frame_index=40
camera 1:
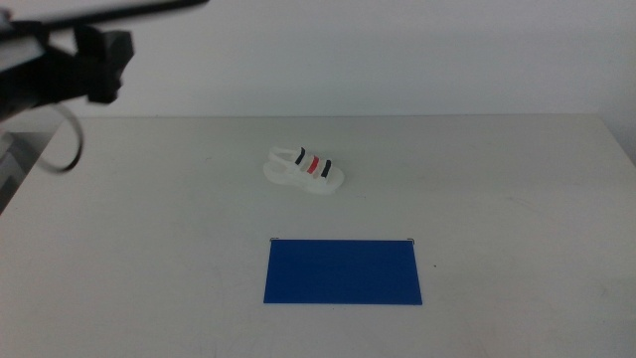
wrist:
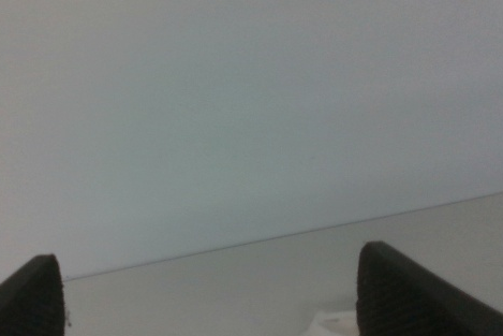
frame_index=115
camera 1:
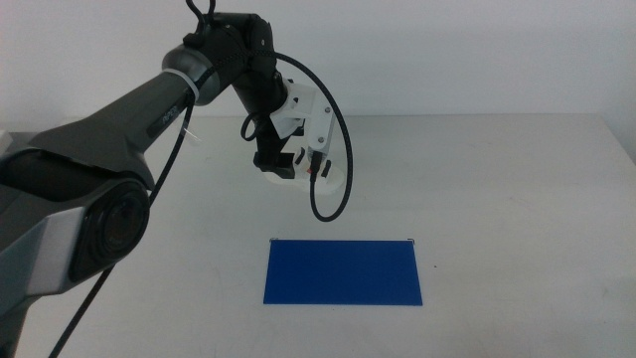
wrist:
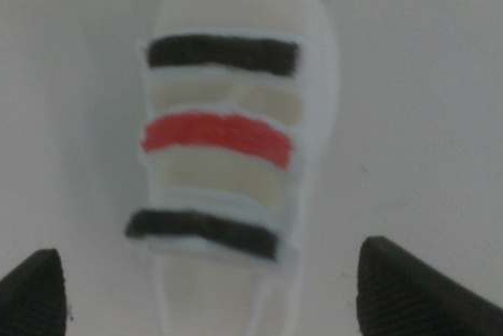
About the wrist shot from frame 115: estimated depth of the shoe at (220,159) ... 12 centimetres.
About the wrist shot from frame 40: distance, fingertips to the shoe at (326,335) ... 40 centimetres.
